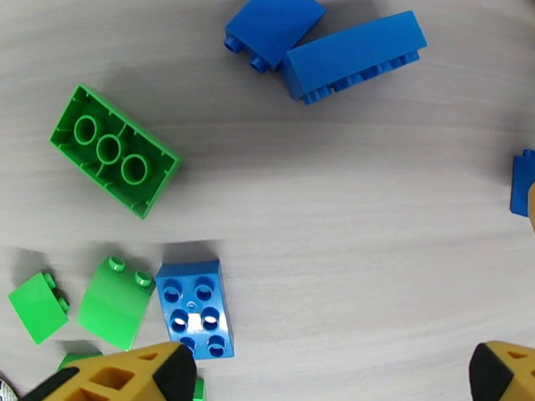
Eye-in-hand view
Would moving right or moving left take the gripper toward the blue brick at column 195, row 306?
left
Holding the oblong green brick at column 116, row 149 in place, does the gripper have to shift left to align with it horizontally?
yes
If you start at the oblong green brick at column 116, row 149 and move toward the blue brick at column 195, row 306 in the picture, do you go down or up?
down
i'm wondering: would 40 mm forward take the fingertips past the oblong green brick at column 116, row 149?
no
